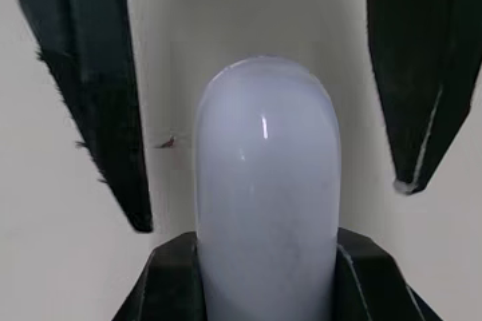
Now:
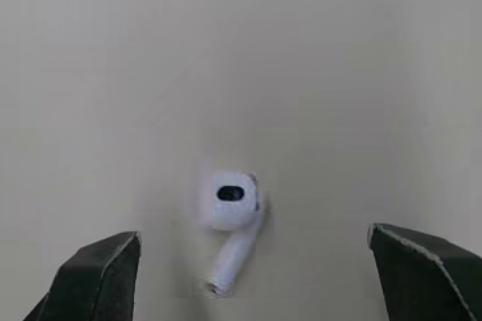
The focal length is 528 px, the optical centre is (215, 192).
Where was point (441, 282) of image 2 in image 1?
on the gripper
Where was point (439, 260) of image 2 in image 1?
on the gripper
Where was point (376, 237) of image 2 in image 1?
on the gripper
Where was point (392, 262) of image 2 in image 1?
on the gripper
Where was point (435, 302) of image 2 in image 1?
on the gripper
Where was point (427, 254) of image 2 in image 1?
on the gripper
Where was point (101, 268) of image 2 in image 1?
on the gripper
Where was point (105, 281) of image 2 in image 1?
on the gripper
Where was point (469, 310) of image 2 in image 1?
on the gripper
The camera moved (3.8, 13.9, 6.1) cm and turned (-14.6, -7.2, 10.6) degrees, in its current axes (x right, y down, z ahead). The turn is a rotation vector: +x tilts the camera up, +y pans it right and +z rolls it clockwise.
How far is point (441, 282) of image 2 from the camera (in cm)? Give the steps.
Same point in image 1: it moves with the camera, so can't triangulate
Depth ≈ 7.3 cm
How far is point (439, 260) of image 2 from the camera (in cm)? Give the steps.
Same point in image 1: it moves with the camera, so can't triangulate
Depth ≈ 7.5 cm
